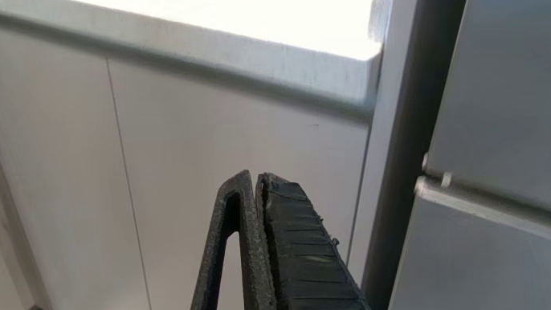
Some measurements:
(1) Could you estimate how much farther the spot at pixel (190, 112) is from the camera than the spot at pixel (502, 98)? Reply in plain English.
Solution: Depth difference is 20.5 cm.
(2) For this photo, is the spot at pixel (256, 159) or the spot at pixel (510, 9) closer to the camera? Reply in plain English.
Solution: That would be the spot at pixel (510, 9).
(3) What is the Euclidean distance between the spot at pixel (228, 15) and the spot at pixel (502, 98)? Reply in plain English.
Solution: Straight line: 26.2 cm.
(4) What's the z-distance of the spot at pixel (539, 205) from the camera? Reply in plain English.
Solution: 39.4 cm from the camera.
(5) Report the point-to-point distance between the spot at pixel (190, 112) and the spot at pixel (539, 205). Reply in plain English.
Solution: Somewhere around 34.6 cm.
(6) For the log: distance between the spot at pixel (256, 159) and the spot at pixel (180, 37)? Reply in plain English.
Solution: They're about 14.8 cm apart.
